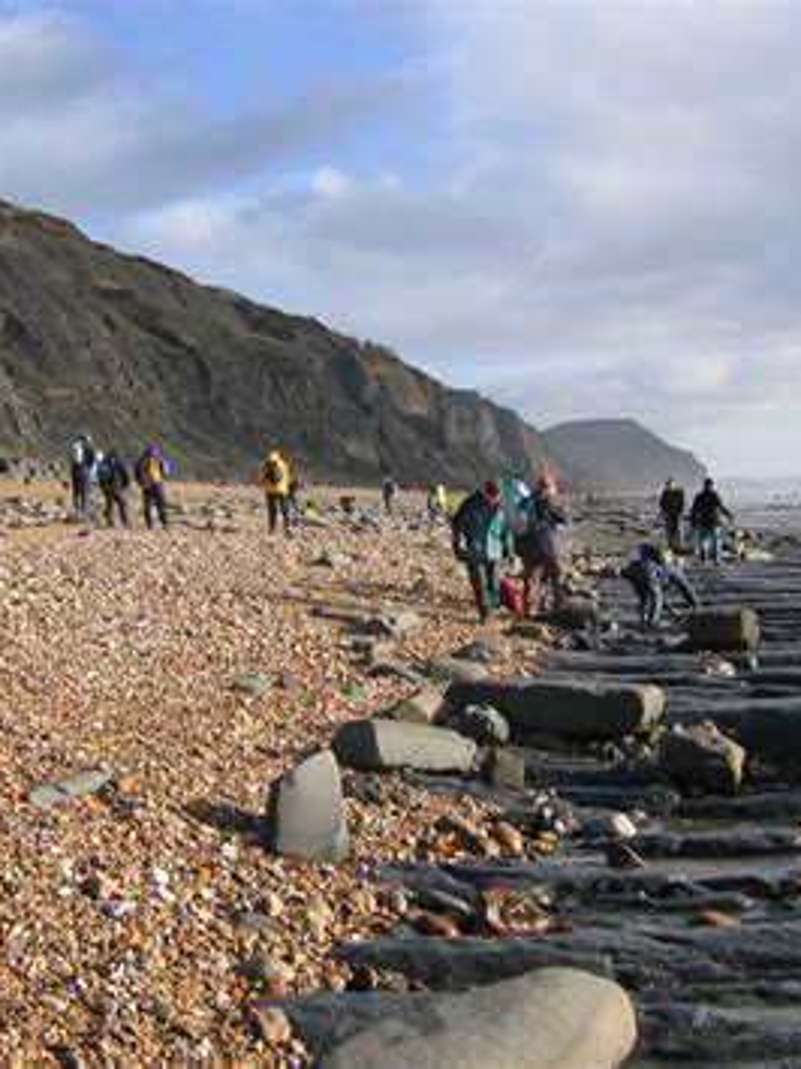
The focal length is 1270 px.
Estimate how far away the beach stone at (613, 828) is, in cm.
922.7
